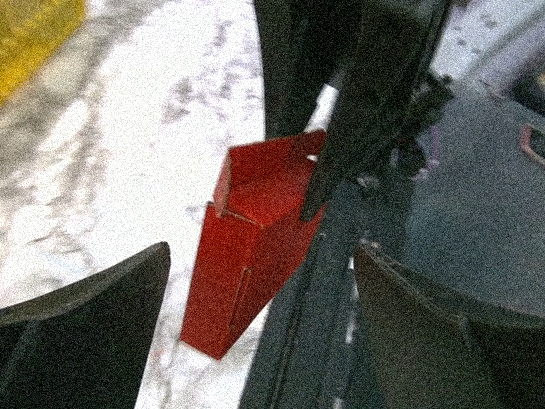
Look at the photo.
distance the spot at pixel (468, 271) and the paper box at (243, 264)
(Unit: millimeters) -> 462 millimetres
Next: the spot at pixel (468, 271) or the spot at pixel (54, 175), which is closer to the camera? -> The spot at pixel (54, 175)
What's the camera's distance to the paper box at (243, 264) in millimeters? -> 142 millimetres
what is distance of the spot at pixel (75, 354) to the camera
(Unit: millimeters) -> 80 millimetres
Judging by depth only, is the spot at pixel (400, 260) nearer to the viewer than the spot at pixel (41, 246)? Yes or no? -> No
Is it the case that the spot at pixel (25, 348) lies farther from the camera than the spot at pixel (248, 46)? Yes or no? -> No
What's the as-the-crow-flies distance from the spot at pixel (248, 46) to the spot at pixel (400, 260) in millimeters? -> 397 millimetres
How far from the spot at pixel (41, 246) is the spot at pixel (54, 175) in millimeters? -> 79 millimetres
